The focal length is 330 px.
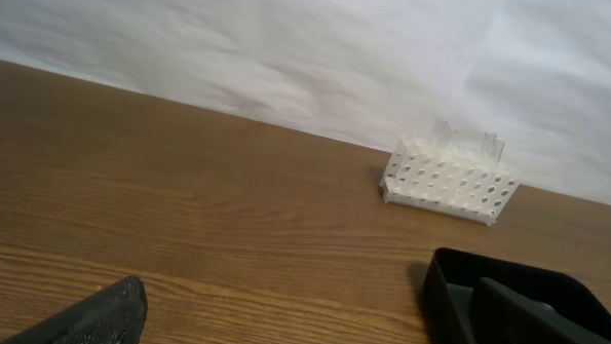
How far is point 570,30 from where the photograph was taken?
54.9cm

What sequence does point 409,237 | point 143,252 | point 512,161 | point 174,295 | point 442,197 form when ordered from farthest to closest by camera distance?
point 512,161 > point 442,197 > point 409,237 > point 143,252 > point 174,295

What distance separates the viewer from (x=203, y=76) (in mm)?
596

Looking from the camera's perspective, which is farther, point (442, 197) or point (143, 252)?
point (442, 197)

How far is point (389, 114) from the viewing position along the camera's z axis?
627 mm

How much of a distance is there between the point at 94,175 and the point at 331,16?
0.42 meters

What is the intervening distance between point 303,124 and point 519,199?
0.43 metres

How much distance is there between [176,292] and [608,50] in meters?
0.75

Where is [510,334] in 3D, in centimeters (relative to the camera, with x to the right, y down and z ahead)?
(4.6, 3.6, 7.4)

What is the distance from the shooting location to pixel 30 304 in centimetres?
24.8

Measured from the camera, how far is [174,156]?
18.35 inches

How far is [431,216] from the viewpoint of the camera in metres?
0.50

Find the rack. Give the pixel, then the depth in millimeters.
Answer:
(451,180), 490 millimeters

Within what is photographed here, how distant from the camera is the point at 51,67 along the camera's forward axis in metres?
0.59

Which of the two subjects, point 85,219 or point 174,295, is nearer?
point 174,295

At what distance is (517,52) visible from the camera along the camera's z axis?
568 mm

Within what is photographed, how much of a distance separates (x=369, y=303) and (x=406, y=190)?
222 mm

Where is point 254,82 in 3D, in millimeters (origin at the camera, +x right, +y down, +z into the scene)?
(-92, -161, 602)
